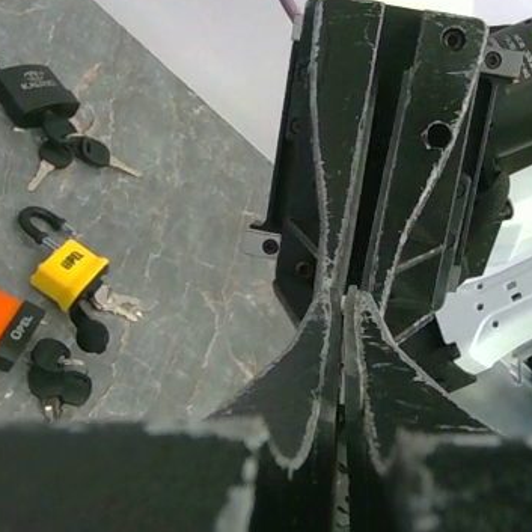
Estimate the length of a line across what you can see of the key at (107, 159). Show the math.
Actual size ≈ 6.8 cm
Edge pixels: (72, 142), (141, 176)
Size in pixels = sqrt((141 - 72)^2 + (176 - 142)^2) = 77 px
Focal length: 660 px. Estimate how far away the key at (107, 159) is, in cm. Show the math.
Distance from the camera = focal length * actual size / size in pixels = 660 * 6.8 / 77 = 58.3 cm
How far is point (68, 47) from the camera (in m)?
0.644
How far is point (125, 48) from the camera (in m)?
0.710
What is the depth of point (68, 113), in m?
0.570
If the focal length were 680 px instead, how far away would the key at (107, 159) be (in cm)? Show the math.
Distance from the camera = focal length * actual size / size in pixels = 680 * 6.8 / 77 = 60.1 cm
